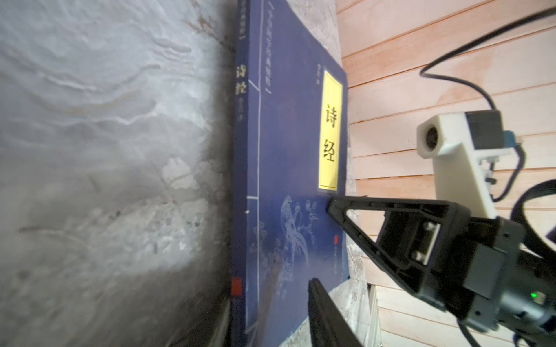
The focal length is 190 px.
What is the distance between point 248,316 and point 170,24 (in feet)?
0.39

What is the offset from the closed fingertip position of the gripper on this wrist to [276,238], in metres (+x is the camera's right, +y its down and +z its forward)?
(0.002, -0.020, 0.009)

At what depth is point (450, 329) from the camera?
449 mm

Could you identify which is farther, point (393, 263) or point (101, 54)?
point (393, 263)

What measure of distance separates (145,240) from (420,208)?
0.550 ft

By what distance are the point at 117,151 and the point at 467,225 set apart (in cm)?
19.7

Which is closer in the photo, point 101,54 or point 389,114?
point 101,54

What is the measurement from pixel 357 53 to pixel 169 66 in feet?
1.22

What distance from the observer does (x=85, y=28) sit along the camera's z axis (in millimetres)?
58

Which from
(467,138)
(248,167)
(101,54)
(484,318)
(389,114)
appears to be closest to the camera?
(101,54)

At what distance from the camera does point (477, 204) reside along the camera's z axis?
142mm

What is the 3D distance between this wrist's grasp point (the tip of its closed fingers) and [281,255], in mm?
17

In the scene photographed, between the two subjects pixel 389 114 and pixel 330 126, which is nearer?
pixel 330 126

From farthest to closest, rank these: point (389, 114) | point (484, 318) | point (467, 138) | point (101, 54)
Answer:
point (389, 114) > point (467, 138) > point (484, 318) > point (101, 54)

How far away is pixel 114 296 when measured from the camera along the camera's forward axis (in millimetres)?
61

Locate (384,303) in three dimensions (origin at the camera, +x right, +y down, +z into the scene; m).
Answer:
(0.296, 0.314, 0.515)

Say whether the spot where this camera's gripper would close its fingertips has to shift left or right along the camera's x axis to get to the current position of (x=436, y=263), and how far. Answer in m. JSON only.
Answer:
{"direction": "right", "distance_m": 0.109}

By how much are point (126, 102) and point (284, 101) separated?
0.08 meters

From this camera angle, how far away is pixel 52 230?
51mm

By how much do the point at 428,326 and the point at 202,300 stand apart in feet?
2.08

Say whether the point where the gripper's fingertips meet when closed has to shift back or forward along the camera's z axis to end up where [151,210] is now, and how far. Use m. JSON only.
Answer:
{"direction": "back", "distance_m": 0.024}

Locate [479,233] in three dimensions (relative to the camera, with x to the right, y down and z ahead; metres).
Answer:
(0.132, 0.033, 0.124)

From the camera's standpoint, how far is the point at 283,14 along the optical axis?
0.368ft

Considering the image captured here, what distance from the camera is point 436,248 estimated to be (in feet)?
0.43

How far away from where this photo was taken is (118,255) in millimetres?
62

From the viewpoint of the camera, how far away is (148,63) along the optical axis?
7.2 cm

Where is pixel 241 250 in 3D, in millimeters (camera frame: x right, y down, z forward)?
(-14, 30, 85)
